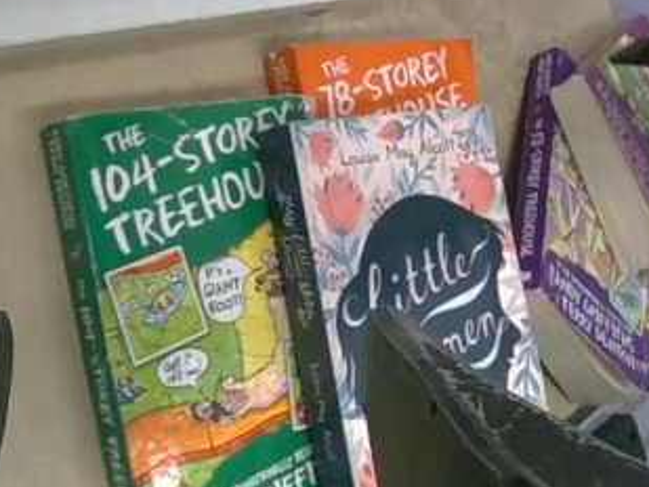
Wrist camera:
**What's the camera's distance to point 593,464? (Unit: cm) No need to be exact. Digits only.**
9

**Less than 20 cm between the lens and point 383,284?**
no

**Is point 185,82 set back farther from the camera than point 387,477?**
yes

